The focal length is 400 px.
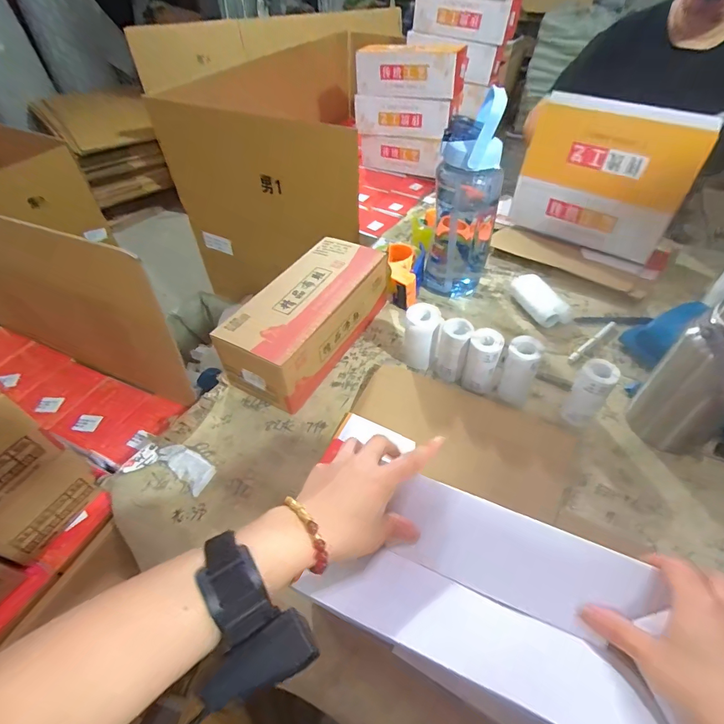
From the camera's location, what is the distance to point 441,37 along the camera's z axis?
143.4 cm

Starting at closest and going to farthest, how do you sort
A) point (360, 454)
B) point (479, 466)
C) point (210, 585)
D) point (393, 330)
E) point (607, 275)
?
point (210, 585), point (360, 454), point (479, 466), point (393, 330), point (607, 275)

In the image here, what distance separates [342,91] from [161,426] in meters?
1.841

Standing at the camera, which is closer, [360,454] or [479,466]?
[360,454]

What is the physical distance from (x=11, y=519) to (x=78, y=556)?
9.3cm

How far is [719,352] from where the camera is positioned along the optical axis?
17.03 inches

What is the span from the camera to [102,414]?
67.6cm

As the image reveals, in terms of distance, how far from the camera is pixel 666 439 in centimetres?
55.7

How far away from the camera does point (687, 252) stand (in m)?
0.950

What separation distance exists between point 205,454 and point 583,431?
1.731ft

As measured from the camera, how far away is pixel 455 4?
136.8 centimetres

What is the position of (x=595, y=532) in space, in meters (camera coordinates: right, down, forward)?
(0.274, 0.200, 0.472)

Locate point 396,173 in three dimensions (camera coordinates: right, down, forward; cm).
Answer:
(13.0, -72.1, 153.7)

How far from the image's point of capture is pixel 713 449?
0.550 meters

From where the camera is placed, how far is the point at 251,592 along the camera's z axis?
266mm

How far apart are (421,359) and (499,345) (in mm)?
129

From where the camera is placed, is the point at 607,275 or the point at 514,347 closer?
the point at 514,347

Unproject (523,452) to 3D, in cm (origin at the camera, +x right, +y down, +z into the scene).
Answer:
(21.7, 12.1, 53.9)

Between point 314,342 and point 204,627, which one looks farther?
point 314,342

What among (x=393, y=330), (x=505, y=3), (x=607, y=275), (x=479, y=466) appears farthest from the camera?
(x=505, y=3)

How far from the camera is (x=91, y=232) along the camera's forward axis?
2.164 metres

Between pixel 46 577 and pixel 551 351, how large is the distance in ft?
2.622

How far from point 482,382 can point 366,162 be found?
1199 millimetres
